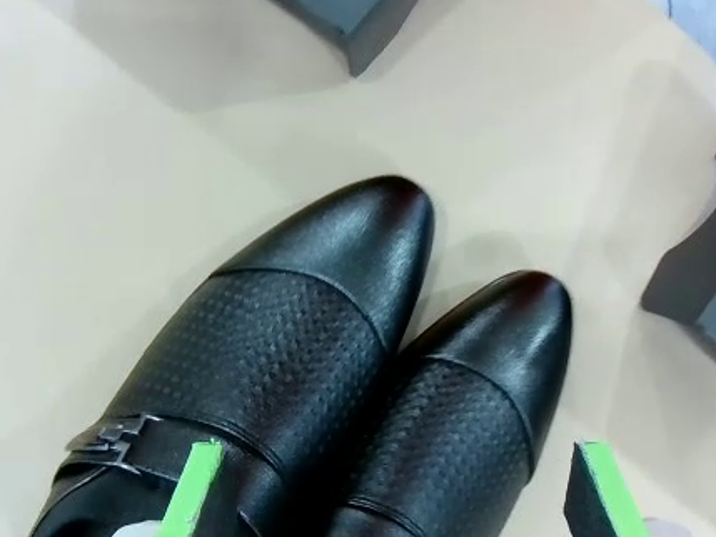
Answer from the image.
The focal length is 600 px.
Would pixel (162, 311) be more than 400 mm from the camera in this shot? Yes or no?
no

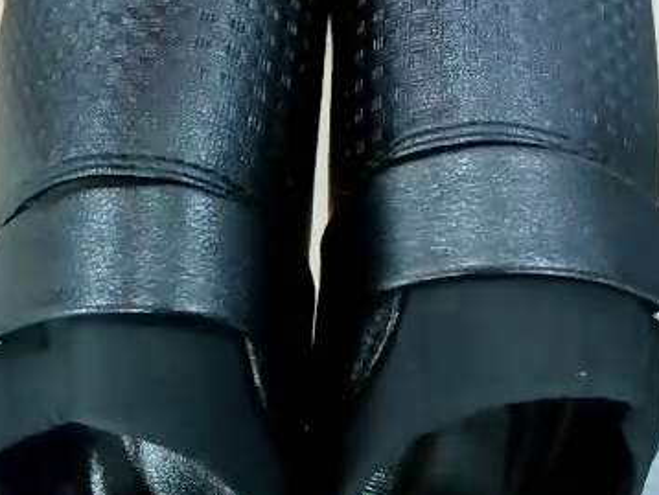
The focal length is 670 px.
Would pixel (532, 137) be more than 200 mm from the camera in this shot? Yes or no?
no

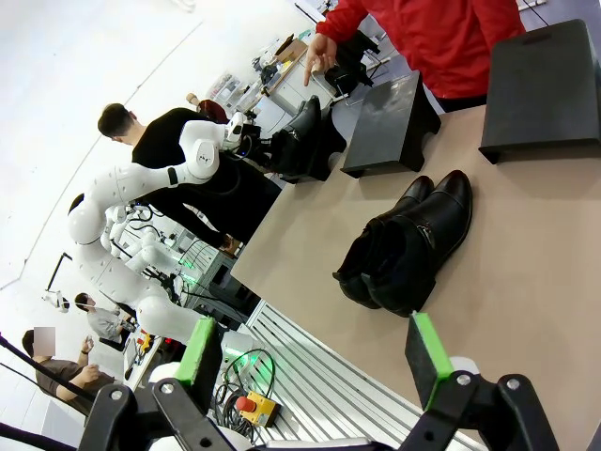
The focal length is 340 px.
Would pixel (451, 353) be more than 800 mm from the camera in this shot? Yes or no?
no

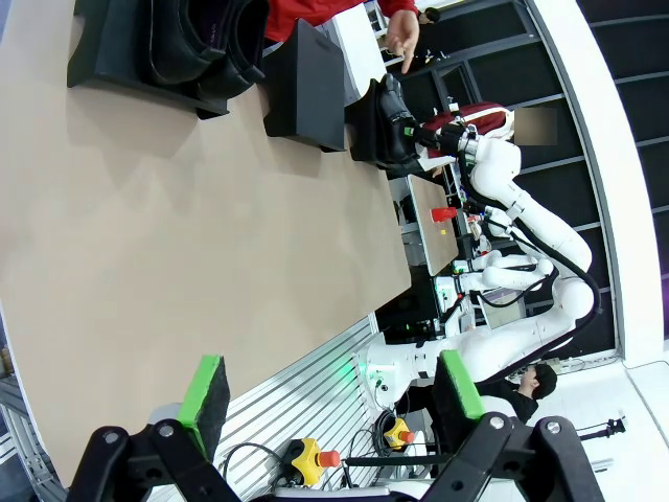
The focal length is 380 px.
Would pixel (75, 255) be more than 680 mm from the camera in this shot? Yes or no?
no

